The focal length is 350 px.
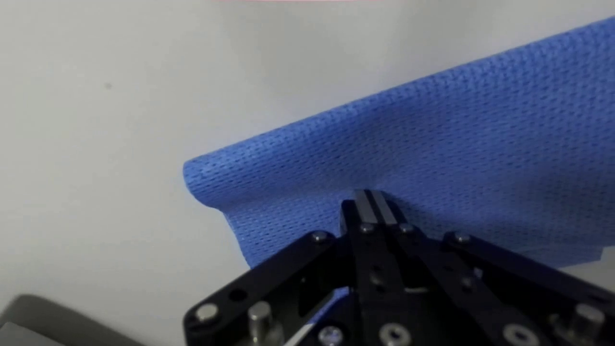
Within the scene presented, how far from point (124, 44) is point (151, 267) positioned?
13.4cm

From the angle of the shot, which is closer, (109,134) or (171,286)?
(109,134)

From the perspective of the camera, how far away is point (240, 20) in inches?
5.52

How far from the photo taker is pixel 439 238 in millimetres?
182

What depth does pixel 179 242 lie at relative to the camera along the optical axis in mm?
206

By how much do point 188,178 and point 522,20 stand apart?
0.498 feet

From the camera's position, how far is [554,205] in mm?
164

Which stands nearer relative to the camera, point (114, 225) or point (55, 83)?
point (55, 83)

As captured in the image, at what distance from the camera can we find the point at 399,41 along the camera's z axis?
14.3 centimetres

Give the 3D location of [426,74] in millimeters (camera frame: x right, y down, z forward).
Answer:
(51, -43, 150)

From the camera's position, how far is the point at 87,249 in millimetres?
210

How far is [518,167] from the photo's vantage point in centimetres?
15.6

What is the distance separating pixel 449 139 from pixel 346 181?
0.049 meters

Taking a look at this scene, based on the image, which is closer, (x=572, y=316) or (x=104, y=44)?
(x=572, y=316)

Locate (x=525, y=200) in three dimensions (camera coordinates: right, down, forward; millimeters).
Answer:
(101, 12, 164)

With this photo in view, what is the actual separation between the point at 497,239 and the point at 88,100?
20.8 cm

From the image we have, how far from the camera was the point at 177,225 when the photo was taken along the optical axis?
0.199 meters

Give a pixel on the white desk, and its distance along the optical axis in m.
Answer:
(110, 168), 0.179 m
